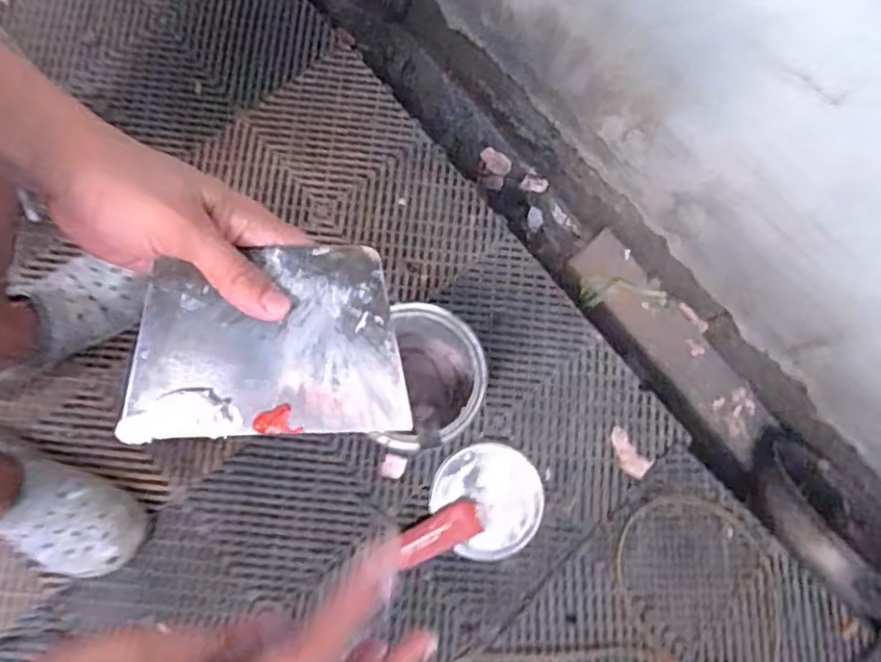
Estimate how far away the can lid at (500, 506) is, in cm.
91.2
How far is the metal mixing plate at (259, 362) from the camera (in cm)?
34.3
